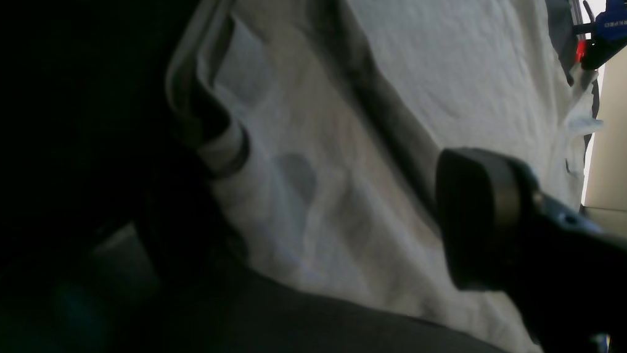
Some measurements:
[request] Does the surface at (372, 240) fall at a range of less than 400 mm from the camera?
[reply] Yes.
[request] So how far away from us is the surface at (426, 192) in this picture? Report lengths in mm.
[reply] 211
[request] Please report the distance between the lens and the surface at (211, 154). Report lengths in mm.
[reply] 114
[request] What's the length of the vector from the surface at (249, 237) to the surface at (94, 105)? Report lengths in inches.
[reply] 2.4
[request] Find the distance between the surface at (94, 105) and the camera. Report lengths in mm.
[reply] 104
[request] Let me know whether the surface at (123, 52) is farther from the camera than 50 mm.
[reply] Yes.
